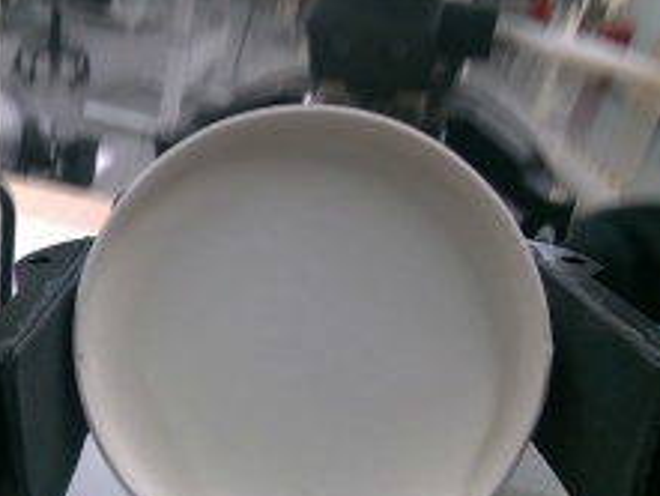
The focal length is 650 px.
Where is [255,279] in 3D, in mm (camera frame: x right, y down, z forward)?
(-10, 4, 83)

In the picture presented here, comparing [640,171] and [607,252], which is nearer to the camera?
[607,252]

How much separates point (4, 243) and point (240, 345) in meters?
0.231

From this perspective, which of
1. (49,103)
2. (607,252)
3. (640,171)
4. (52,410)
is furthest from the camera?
(640,171)

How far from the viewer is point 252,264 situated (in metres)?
0.083

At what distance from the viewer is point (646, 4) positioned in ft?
11.893

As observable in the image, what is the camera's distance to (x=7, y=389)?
66mm

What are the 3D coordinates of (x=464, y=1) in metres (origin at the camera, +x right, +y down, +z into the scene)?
(0.039, -0.074, 0.204)

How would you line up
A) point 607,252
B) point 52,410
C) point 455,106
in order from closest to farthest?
point 52,410 → point 455,106 → point 607,252

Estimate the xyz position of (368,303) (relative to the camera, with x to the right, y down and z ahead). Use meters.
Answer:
(0.005, 0.007, 0.084)

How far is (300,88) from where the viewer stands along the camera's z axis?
0.230m

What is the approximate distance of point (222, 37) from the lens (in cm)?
319.7

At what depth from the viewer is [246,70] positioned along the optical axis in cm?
351.1

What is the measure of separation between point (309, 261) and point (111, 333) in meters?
0.027

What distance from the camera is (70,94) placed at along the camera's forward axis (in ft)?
9.670

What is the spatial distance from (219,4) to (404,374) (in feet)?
10.858

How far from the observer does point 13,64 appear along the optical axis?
299.5 centimetres

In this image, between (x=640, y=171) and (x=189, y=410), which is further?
(x=640, y=171)

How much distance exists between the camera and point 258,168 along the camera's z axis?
0.084 metres

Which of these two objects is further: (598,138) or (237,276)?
(598,138)

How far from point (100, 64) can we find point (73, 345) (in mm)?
3628

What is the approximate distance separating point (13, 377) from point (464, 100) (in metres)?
0.186
